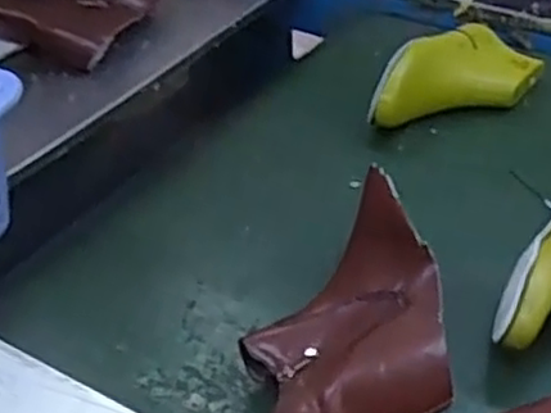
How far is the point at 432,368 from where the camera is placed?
0.605 m

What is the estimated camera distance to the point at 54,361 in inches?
27.58

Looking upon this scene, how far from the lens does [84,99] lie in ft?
3.272

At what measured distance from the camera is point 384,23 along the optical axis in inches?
47.04

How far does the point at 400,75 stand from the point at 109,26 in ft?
1.198

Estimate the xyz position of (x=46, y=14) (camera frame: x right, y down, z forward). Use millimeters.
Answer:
(-267, -224, 1036)

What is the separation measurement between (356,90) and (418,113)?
14.7cm

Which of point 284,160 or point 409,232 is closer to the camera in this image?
point 409,232

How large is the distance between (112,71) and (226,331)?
0.429 metres

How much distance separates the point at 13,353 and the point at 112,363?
78 millimetres

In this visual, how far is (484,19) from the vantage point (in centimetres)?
112.7

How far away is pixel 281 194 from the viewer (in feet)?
2.984

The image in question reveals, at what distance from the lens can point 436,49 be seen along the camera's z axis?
0.975m

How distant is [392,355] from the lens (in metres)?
0.616

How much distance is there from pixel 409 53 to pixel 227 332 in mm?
403

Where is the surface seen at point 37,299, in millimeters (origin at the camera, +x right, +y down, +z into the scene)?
(-210, 83, 766)

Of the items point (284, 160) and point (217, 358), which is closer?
point (217, 358)

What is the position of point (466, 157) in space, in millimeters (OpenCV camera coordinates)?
(215, -55, 960)

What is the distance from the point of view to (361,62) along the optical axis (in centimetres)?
114.6

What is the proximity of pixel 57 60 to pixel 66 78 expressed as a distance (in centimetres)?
2.3
